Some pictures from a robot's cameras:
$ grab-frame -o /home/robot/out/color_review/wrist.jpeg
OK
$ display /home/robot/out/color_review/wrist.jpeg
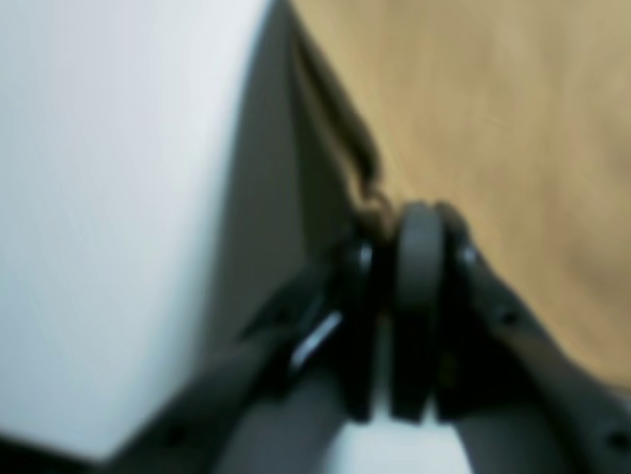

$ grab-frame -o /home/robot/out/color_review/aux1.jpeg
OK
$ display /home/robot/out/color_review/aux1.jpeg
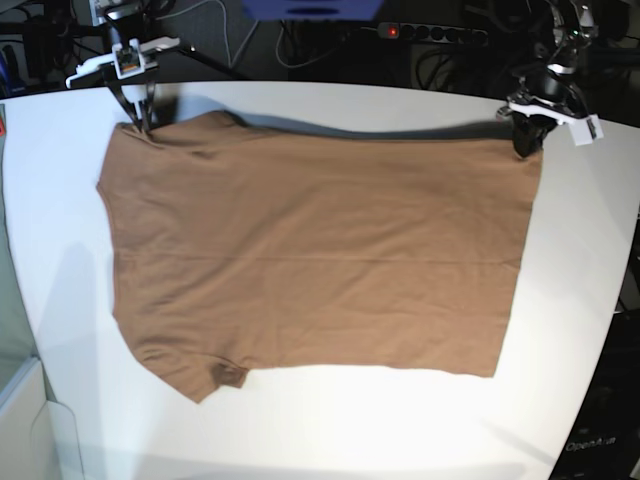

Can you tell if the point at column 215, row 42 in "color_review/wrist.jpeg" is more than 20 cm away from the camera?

no

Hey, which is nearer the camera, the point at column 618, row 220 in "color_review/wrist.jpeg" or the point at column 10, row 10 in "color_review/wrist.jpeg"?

the point at column 10, row 10 in "color_review/wrist.jpeg"

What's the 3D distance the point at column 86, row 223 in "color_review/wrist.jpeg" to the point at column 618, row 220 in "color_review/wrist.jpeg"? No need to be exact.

about 15 cm

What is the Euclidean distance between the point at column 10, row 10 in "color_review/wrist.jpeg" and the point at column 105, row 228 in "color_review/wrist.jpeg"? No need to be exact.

about 5 cm

